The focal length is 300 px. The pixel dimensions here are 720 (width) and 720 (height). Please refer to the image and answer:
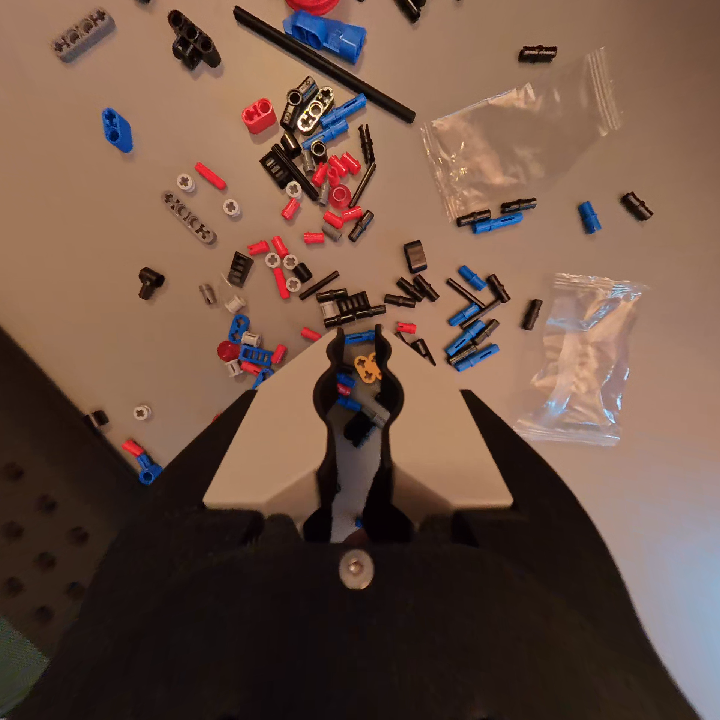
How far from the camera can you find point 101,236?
154mm

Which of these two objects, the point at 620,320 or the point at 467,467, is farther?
the point at 620,320

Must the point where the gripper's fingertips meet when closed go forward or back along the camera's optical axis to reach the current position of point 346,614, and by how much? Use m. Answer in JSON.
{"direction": "back", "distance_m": 0.108}

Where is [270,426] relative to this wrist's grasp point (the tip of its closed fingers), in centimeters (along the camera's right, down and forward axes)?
(-2.4, 3.3, -7.2)

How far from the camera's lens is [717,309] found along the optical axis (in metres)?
0.161

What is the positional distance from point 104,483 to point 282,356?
11.1 cm

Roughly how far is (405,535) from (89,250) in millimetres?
229

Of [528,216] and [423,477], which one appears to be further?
[528,216]

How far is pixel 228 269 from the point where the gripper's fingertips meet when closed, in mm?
77

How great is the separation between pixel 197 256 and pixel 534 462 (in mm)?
170

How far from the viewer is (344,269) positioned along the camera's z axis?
15.8cm

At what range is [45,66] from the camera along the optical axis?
14.5cm

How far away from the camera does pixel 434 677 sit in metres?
0.039

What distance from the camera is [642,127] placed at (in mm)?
150

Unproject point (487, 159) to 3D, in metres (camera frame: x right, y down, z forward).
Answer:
(0.064, -0.100, 0.151)

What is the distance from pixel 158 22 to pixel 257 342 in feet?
0.515

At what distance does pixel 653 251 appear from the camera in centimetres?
15.7

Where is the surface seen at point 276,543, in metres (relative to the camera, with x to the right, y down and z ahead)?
(-0.015, 0.034, 0.055)

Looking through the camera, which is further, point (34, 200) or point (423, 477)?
point (34, 200)

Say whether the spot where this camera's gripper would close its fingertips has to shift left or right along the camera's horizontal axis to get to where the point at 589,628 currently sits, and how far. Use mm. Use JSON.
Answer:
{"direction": "right", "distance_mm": 33}

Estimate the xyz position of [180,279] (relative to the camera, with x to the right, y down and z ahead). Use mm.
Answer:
(-94, -42, 157)

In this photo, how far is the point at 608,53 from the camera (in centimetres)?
14.6

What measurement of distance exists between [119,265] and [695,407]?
1.046 ft

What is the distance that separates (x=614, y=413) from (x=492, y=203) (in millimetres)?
131

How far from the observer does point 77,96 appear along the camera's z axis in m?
0.146
